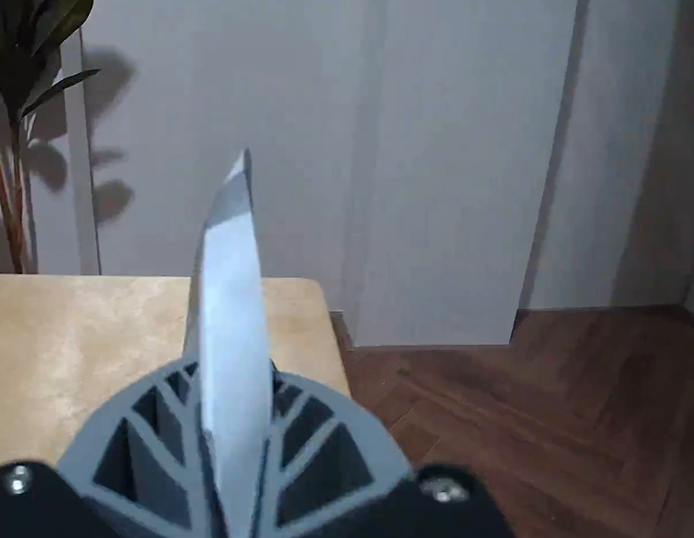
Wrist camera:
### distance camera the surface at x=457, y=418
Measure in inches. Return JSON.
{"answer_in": 58.6}

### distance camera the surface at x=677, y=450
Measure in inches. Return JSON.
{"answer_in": 56.9}

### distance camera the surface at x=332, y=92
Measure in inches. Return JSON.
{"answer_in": 61.5}

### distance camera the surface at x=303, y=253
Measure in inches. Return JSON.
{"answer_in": 69.9}

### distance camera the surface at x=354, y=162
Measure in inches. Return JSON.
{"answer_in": 65.2}

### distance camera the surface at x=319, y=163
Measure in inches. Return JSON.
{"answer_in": 65.0}

